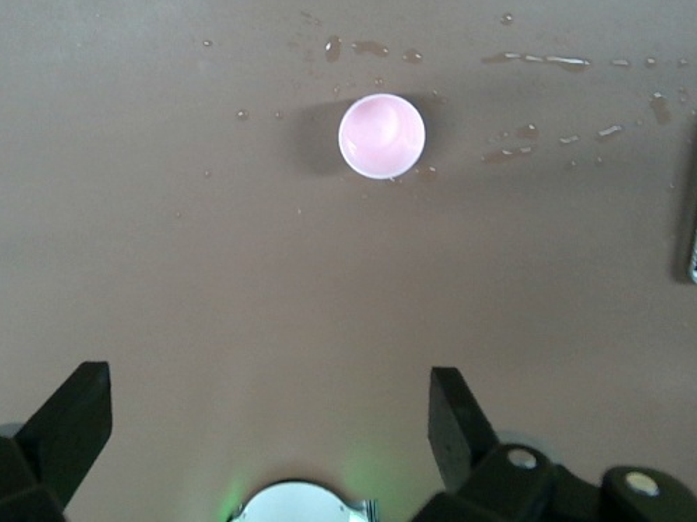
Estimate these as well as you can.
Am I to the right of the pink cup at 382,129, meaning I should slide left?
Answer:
no
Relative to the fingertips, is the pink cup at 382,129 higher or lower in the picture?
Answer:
higher
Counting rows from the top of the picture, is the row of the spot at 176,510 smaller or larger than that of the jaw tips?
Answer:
larger
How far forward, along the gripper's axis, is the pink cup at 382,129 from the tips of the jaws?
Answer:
about 35.2 centimetres
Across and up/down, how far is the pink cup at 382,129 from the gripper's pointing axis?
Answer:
right: 8.2 centimetres; up: 9.0 centimetres
